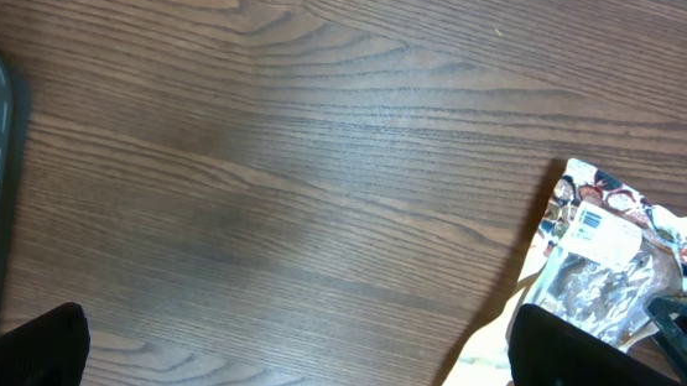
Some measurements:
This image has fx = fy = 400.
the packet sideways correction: right: 26 centimetres
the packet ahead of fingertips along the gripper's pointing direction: 20 centimetres
